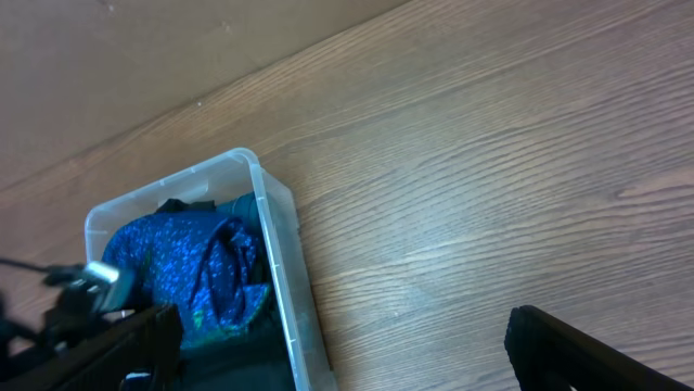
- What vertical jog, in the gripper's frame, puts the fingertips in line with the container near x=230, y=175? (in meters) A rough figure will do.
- 0.10 meters down
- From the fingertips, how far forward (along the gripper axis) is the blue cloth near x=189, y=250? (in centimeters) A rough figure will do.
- roughly 27 centimeters
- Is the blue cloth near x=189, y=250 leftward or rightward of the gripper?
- left
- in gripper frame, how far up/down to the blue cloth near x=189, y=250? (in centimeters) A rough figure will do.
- 15 centimeters down
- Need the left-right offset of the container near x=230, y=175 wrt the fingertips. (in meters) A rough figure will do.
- 0.15 meters left
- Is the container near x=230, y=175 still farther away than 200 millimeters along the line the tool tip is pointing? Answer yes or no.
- yes
